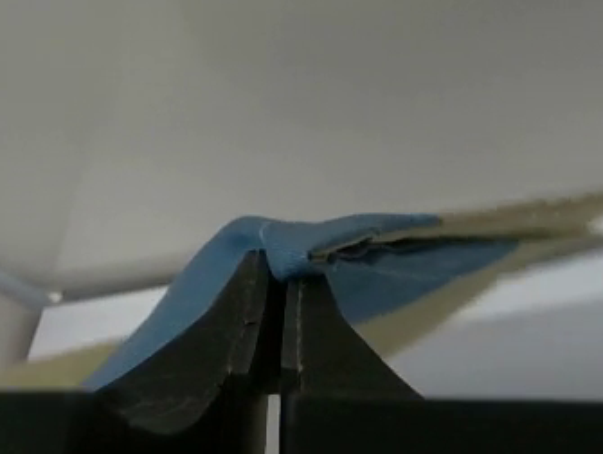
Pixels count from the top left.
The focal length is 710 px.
Could you estimate how much farther point (13, 301) is from the camera than point (71, 427) in centimetres?

91.1

how far away is point (501, 36) from the camera in this shot
Use centimetres.

44.3

How far is point (587, 146) from point (470, 121) in centimetres?

9.6

How far into the scene is point (470, 121), counting from the camera in centimetres?

52.6

If you measured straight from point (436, 157) to point (13, 301) with a ruler, what would you get in centimetres?

63.5

Which is nearest the camera out of point (587, 146) and point (270, 249)?

point (270, 249)

